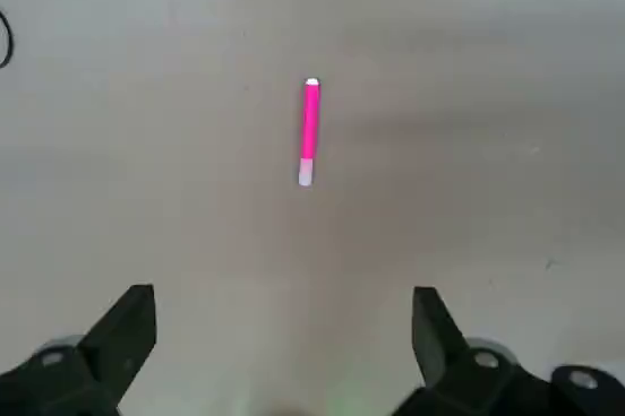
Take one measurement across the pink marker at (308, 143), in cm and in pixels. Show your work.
True size ≈ 13.4 cm
Edges: (306, 186), (313, 79)
Apparent size = sqrt((313 - 306)^2 + (186 - 79)^2) = 107 px
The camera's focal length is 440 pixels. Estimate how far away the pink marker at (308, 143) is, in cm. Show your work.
Depth = focal length * true size / apparent size = 440 * 13.4 / 107 = 55.1 cm
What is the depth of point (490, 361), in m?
0.09
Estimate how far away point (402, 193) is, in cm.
57.0
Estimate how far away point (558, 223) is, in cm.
59.1
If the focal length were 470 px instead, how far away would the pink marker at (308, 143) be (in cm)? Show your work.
Depth = focal length * true size / apparent size = 470 * 13.4 / 107 = 58.9 cm
